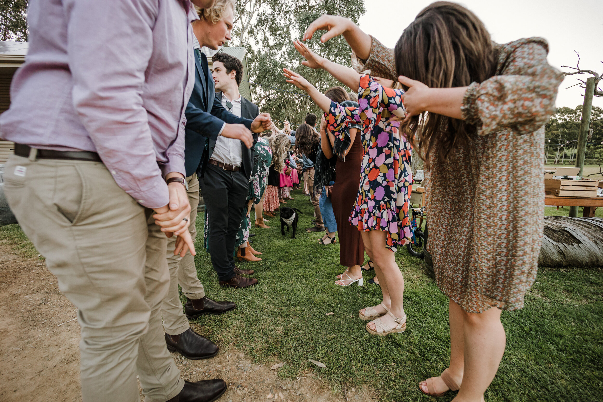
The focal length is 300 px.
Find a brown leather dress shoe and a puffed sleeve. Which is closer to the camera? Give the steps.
Brown leather dress shoe: at (206, 307), depth ≈ 187.7 cm
Puffed sleeve: at (515, 91), depth ≈ 82.3 cm
Compare the depths: 82.3 < 187.7
Closer: puffed sleeve
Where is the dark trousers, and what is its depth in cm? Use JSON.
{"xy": [223, 215], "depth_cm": 213.7}
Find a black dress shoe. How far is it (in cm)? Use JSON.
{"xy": [192, 345], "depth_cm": 155.0}
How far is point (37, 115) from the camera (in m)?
0.767
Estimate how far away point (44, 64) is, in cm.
76.7
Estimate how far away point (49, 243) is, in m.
0.793
